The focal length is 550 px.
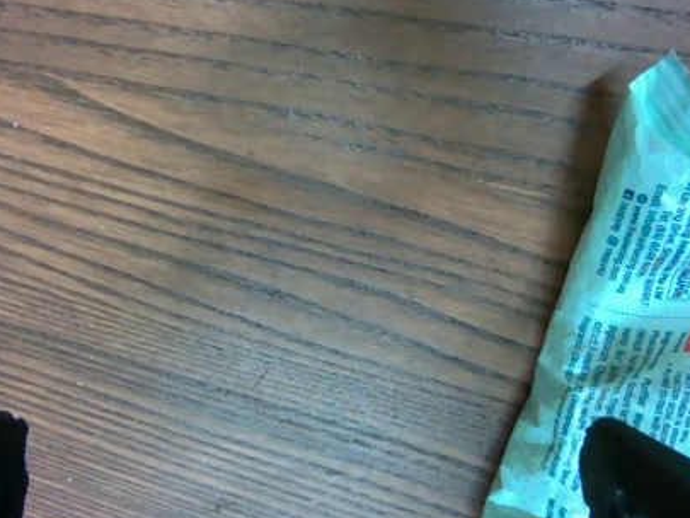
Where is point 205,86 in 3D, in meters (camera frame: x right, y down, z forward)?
(-0.033, -0.040, 0.126)

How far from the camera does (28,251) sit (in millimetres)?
147

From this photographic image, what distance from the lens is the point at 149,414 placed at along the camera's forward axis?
16.0cm

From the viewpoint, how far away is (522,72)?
117 millimetres

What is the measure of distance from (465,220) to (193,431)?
0.322 feet

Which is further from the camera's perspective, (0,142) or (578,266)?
(0,142)

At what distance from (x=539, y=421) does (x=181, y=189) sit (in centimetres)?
10.2

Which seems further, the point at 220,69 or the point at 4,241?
the point at 4,241

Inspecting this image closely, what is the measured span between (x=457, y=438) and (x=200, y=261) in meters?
0.082

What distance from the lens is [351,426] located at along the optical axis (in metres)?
0.152

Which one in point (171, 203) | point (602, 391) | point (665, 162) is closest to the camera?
point (665, 162)

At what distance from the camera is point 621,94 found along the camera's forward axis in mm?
116

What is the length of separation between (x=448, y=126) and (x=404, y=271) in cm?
3.6

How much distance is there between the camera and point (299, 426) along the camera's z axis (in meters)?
0.154

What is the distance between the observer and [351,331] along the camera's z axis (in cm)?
14.2

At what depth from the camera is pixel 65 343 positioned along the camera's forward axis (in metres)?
0.156

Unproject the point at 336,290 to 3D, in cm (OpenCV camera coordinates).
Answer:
(-0.2, 0.8, 13.9)

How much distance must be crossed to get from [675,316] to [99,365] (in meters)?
0.143

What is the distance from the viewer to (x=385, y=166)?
0.127 m

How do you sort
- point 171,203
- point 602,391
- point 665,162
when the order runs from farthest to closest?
1. point 171,203
2. point 602,391
3. point 665,162

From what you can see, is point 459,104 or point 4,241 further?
point 4,241

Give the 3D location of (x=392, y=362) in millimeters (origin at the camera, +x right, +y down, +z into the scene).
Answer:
(12, 26, 144)

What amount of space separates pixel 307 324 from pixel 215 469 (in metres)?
0.057
